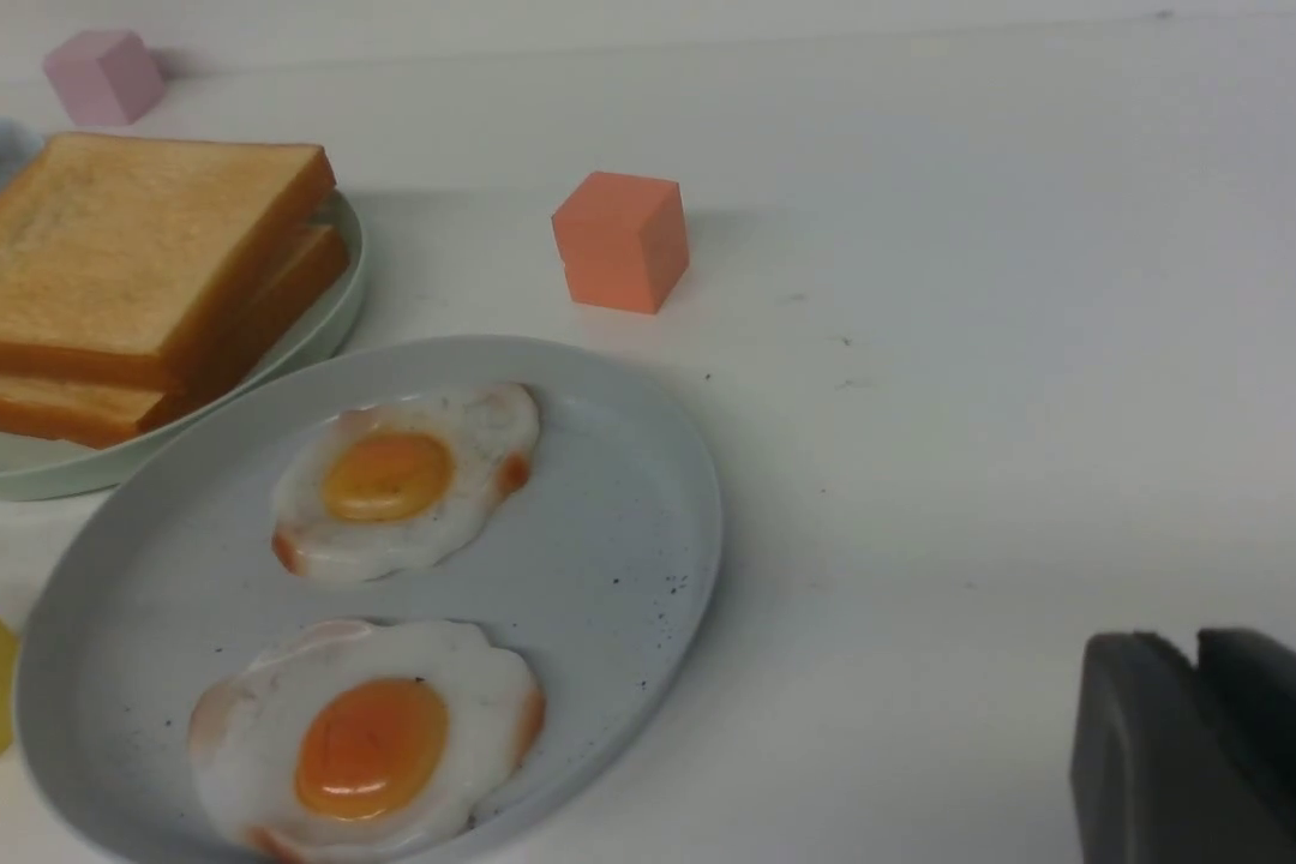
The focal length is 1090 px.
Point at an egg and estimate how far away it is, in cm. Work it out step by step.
Position in the image: (375, 724)
Endpoints: (189, 741), (532, 741)
Size in the image = 532 - 189 = 343 px
True size ≈ 8.6 cm
Distance = focal length × true size / size in the image = 1090 × 8.6 / 343 = 27.3 cm
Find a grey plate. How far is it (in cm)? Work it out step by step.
Position in the image: (582, 574)
Endpoints: (39, 602), (709, 598)
Size in the image = √((709 - 39)² + (602 - 598)²) = 670 px
True size ≈ 18.1 cm
Distance = focal length × true size / size in the image = 1090 × 18.1 / 670 = 29.4 cm
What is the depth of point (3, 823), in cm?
26.8
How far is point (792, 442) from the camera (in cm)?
33.5
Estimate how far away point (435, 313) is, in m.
0.404
